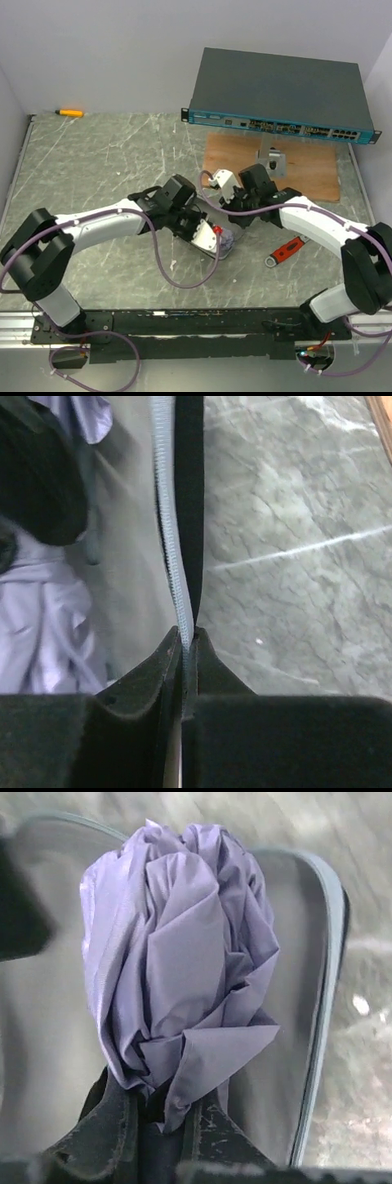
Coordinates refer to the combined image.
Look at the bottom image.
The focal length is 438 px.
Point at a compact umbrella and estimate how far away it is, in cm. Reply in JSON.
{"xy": [180, 936], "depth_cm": 9.7}
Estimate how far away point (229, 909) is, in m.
0.106
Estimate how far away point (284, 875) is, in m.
0.187
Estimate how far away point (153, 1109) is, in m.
0.104
